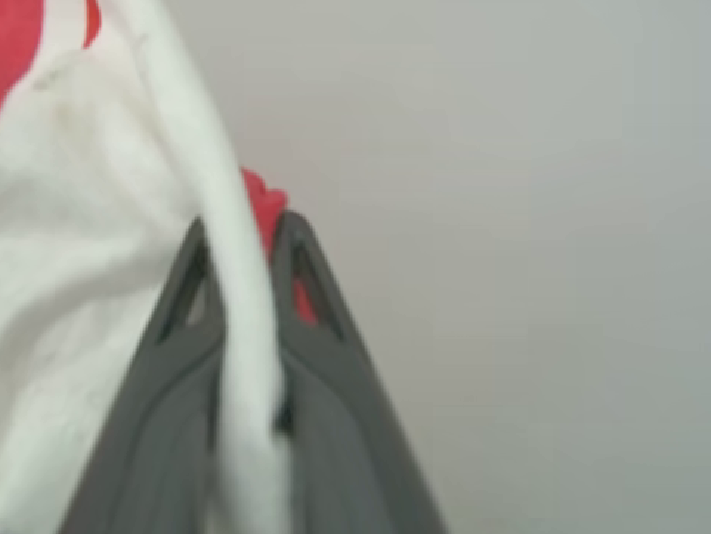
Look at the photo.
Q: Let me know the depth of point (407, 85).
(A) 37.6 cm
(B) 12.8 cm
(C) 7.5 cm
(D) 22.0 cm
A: A
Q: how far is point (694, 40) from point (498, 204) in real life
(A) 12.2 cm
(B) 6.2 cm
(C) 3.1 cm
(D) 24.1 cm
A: A
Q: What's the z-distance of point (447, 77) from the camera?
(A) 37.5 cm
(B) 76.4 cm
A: A
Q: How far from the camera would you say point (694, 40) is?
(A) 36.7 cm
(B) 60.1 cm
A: A
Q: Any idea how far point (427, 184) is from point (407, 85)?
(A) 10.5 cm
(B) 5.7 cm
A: B
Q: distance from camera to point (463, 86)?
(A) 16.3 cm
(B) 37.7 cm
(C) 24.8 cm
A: B
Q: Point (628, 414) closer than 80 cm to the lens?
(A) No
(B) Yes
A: B
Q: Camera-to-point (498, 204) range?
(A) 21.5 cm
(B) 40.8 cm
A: B
